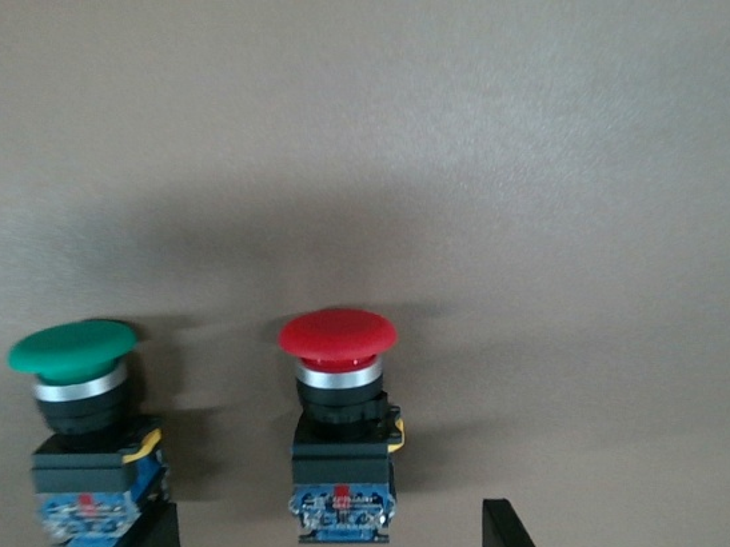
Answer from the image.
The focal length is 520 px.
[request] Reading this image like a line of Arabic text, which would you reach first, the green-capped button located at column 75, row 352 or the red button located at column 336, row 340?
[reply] the red button
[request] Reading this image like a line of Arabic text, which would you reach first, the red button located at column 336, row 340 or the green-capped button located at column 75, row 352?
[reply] the red button
